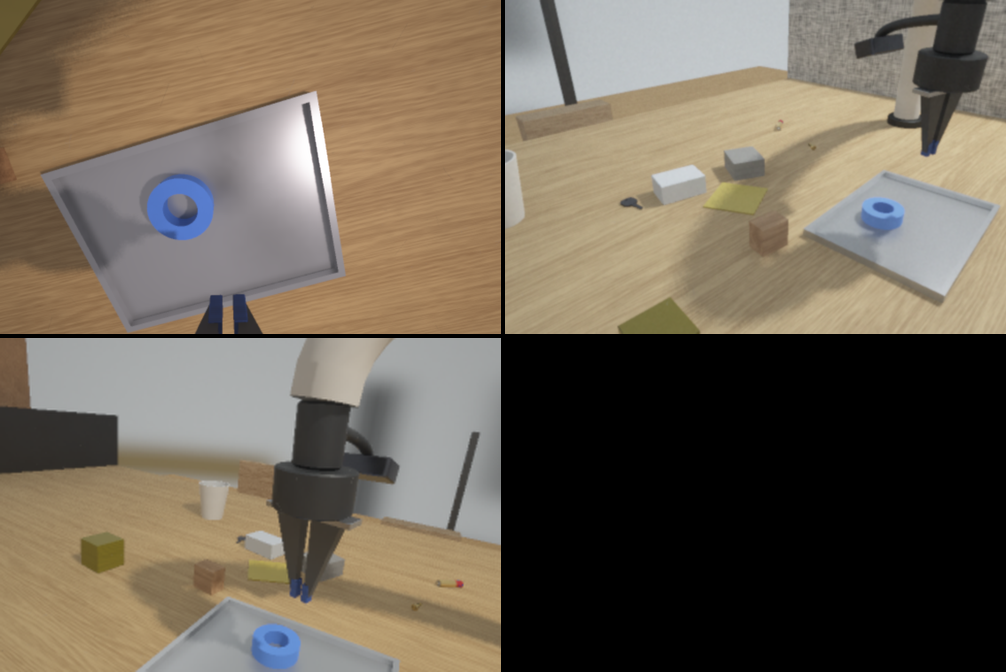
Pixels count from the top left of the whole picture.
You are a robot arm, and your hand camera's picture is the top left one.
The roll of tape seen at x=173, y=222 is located 0.105 metres from the end effector's fingertips.
